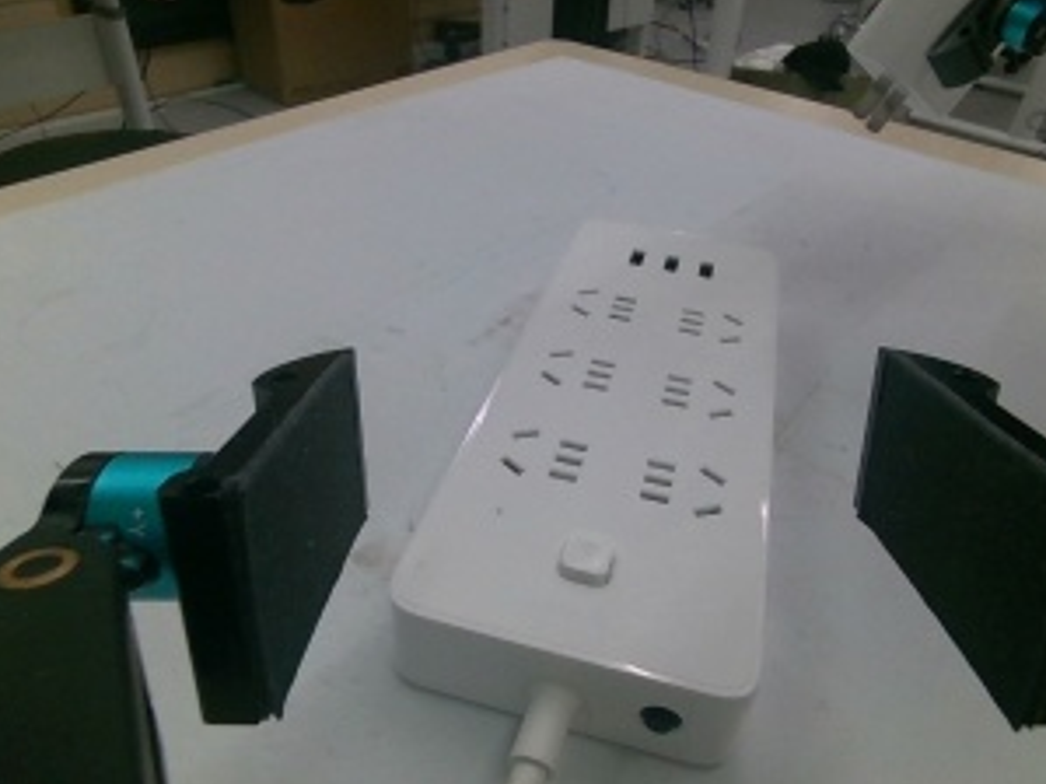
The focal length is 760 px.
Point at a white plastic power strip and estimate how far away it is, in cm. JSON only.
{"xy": [578, 582], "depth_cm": 18.0}
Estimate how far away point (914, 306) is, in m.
0.35
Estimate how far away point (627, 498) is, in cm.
20.3
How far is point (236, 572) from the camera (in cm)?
7.2
